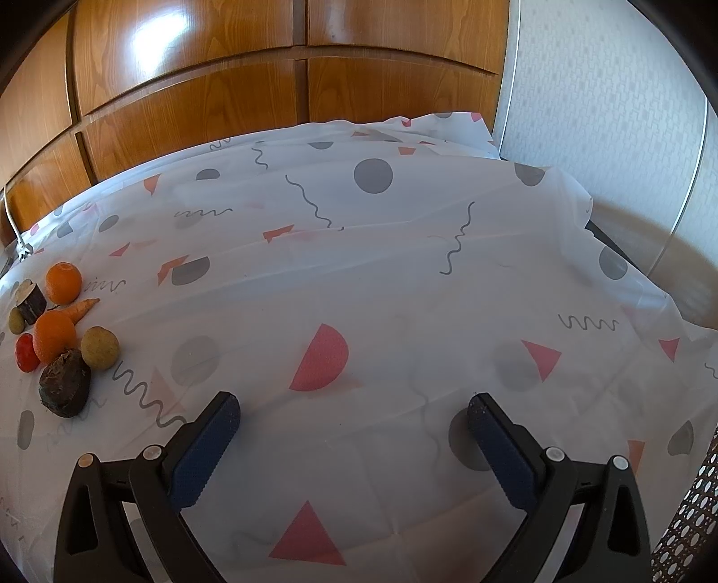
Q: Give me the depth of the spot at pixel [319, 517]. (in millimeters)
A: 78
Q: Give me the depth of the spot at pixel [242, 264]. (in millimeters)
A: 167
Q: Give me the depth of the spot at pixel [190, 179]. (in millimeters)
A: 245
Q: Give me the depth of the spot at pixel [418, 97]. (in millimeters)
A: 355
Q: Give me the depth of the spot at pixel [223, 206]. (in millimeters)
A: 226
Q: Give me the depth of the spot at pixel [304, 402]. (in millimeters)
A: 109
